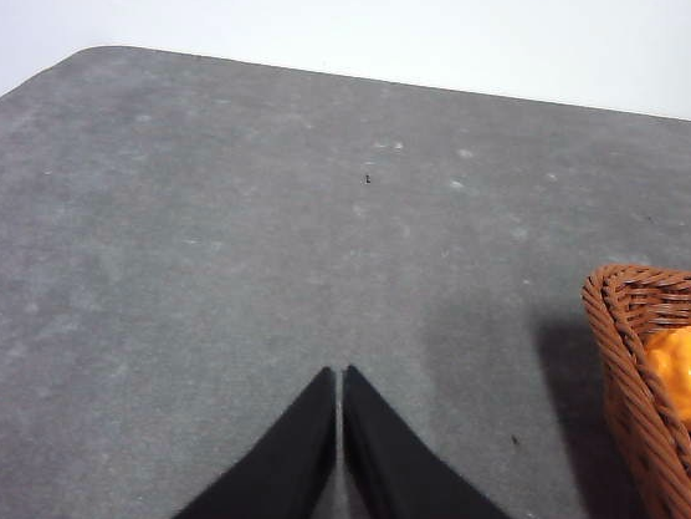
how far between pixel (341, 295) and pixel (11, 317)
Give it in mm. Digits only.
179
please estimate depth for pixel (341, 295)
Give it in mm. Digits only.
349
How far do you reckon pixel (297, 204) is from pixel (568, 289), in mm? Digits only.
205
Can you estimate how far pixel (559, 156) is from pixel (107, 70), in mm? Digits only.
505
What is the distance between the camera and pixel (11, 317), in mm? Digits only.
299
